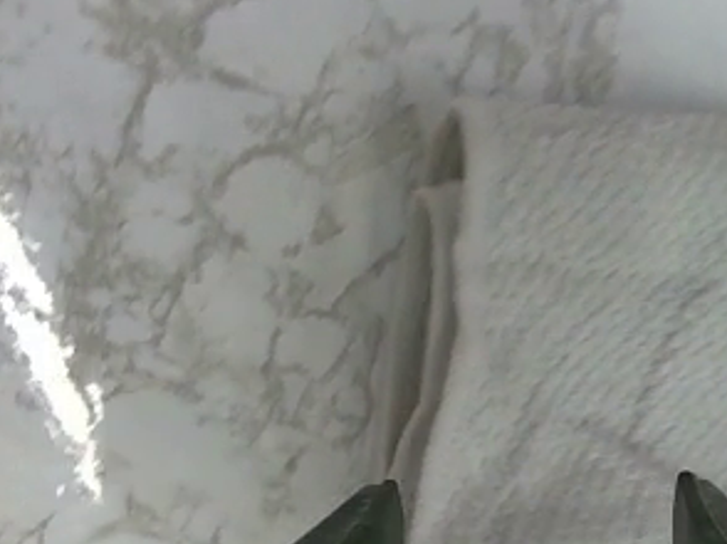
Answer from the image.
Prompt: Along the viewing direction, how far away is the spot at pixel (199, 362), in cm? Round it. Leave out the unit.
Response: 23

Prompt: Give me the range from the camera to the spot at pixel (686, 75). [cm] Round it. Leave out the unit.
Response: 24

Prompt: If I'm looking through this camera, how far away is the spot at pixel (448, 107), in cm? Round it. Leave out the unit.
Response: 23

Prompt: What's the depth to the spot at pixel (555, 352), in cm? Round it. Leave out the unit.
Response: 22

